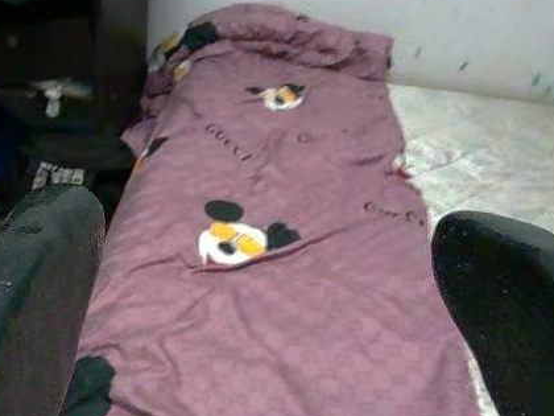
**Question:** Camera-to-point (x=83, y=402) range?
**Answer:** It's roughly 48.1 centimeters from the lens.

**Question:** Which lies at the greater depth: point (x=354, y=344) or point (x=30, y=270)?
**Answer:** Point (x=354, y=344) is the more distant one.

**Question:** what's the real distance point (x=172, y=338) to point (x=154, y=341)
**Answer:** About 1.8 centimeters apart.

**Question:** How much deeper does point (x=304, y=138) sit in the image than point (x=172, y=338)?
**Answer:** 41.9 centimeters.

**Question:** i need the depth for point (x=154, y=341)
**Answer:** The camera is 53.5 centimeters from point (x=154, y=341).

